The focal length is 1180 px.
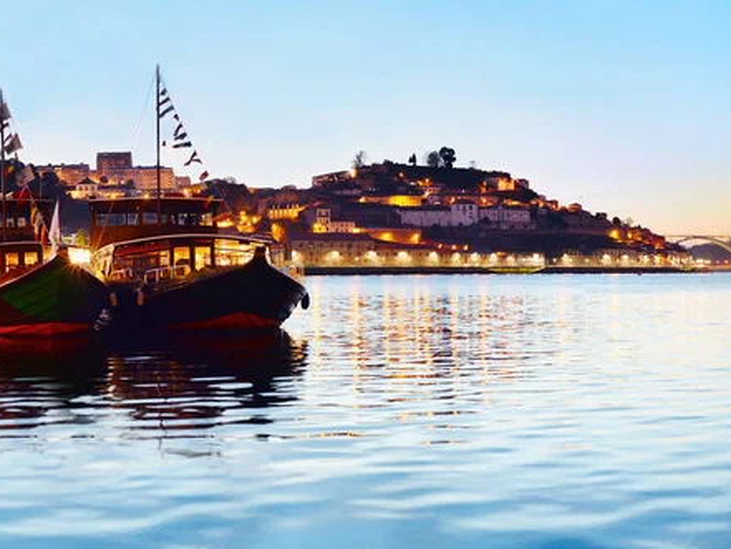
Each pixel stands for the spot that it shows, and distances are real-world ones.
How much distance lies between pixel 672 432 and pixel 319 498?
7.88m

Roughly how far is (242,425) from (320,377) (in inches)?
387

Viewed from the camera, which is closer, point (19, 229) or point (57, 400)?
point (57, 400)

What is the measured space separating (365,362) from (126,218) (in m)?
18.9

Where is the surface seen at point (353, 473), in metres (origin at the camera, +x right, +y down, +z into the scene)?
(-0.15, 2.51, 14.93)

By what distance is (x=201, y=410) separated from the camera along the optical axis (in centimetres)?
2204

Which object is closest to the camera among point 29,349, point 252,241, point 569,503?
point 569,503

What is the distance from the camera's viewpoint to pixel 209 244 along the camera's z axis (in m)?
48.0

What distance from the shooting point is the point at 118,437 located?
18.3 m

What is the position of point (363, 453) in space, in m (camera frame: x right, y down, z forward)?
(-0.02, 2.50, 16.52)

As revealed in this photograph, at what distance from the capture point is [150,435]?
18.5 meters

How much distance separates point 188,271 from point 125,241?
3.07 metres

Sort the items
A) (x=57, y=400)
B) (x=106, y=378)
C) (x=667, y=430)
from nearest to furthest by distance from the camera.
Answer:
(x=667, y=430) → (x=57, y=400) → (x=106, y=378)

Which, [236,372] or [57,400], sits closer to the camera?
[57,400]

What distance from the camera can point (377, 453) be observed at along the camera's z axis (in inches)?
651

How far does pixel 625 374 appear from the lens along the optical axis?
30.1 meters

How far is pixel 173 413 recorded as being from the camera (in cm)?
2160

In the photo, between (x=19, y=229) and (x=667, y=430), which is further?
(x=19, y=229)

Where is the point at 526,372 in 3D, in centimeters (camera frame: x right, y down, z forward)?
(415, 253, 3051)

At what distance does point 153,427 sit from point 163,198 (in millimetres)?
30658

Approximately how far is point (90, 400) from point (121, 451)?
7.54 meters

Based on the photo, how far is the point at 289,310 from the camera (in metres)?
50.4

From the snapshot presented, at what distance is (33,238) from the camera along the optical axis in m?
50.7
